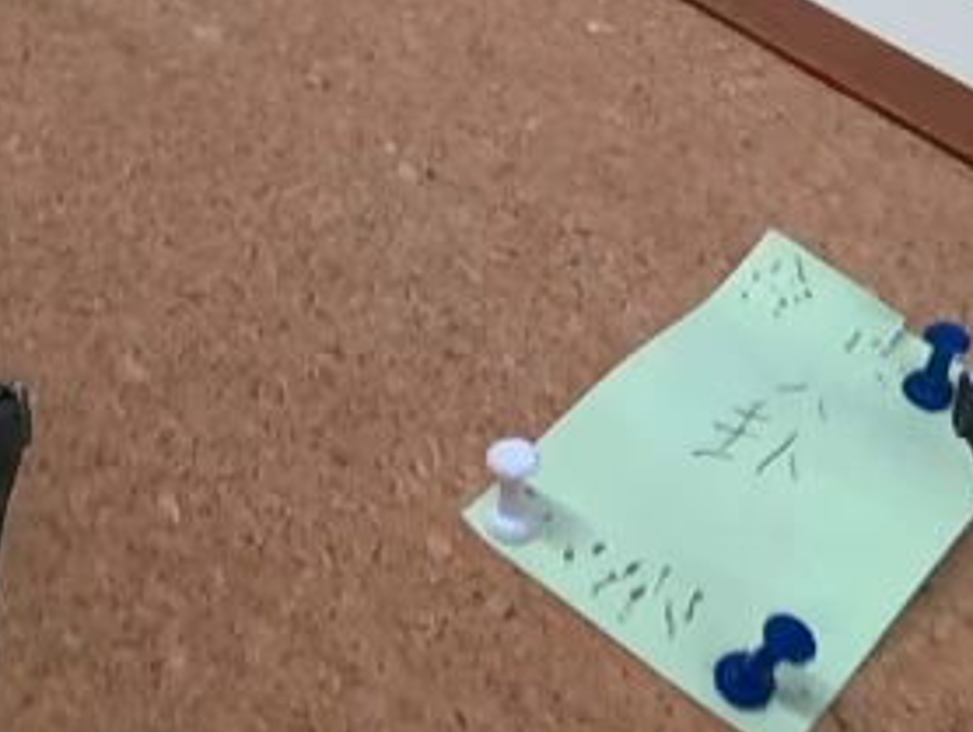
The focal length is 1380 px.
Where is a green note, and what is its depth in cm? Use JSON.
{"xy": [740, 492], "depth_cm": 18.4}
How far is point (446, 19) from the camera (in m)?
0.27
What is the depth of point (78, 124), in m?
0.24
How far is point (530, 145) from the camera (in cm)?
23.9
